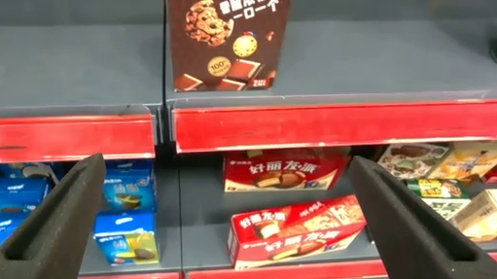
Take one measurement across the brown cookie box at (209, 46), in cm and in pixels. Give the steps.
True span ≈ 8.9 cm
Edges: (171, 46), (281, 46)
Span in the image = 281 − 171 = 110 px
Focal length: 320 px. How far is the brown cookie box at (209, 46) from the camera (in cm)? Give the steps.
Depth = focal length × true span ÷ span in the image = 320 × 8.9 ÷ 110 = 25.9 cm
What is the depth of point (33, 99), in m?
0.282
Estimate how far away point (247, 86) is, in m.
0.287
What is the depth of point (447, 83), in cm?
29.9
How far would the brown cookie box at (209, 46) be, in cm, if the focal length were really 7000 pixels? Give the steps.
Depth = focal length × true span ÷ span in the image = 7000 × 8.9 ÷ 110 = 566.4 cm
